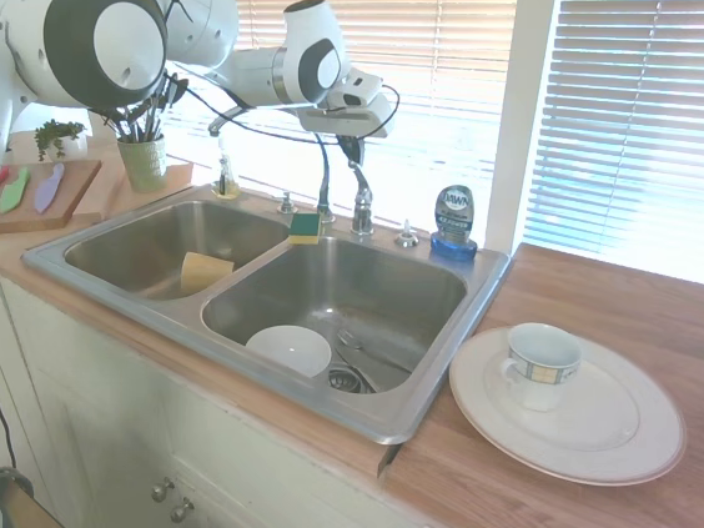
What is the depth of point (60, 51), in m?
0.376
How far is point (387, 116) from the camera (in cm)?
85.2
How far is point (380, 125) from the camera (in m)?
0.848
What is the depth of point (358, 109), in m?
0.840
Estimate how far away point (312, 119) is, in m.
0.943
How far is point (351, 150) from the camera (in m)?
0.958
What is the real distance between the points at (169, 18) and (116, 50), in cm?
13.1
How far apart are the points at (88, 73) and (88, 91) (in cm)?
1.8
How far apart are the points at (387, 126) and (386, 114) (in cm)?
2.2
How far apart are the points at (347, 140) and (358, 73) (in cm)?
13.6
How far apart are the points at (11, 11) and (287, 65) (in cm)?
39.6
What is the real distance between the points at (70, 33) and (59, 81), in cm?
4.4
